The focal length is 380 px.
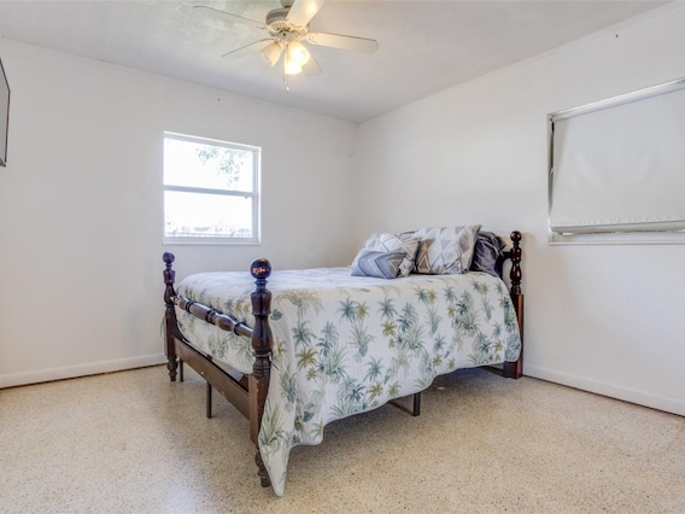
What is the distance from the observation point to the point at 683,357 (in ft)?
7.22

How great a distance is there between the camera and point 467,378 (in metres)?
2.94

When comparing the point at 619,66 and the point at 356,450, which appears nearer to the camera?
the point at 356,450

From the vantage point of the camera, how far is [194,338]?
2.41 m

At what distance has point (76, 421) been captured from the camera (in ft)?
7.27

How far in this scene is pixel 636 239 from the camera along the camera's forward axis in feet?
7.84

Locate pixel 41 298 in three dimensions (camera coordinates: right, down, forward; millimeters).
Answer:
(-2204, 305, 2881)

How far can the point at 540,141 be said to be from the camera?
2864mm

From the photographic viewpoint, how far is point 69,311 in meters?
2.98

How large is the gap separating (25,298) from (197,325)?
147cm

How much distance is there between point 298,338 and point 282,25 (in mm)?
1691

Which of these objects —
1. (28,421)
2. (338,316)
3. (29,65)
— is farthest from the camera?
(29,65)

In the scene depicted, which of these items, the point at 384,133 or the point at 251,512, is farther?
the point at 384,133

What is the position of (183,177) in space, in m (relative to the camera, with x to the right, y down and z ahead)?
(-1.44, -0.72, 3.53)

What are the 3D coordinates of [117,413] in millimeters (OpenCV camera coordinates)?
(-1334, 927, 2321)

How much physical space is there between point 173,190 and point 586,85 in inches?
132

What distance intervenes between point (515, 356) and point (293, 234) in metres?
2.43

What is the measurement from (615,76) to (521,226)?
114cm

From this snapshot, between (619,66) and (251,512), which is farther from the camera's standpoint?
(619,66)

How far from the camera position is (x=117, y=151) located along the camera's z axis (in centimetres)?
315

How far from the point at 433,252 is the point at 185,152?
2395mm

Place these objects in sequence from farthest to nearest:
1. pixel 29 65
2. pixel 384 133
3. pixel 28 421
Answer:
pixel 384 133, pixel 29 65, pixel 28 421

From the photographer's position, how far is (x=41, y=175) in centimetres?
287
